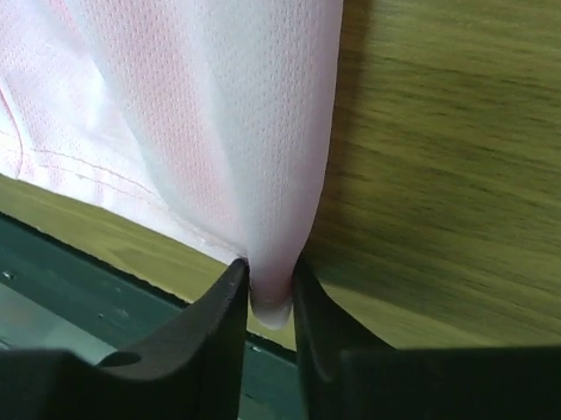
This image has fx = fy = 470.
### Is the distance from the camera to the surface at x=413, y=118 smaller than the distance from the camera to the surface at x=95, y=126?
yes

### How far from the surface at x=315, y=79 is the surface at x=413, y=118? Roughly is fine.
21 mm

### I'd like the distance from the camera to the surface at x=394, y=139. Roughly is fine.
96 mm

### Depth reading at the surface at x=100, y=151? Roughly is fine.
147 mm

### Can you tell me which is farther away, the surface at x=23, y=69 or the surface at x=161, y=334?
the surface at x=23, y=69

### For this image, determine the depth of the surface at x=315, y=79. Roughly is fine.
87 mm

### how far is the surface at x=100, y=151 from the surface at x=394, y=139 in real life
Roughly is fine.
95 mm

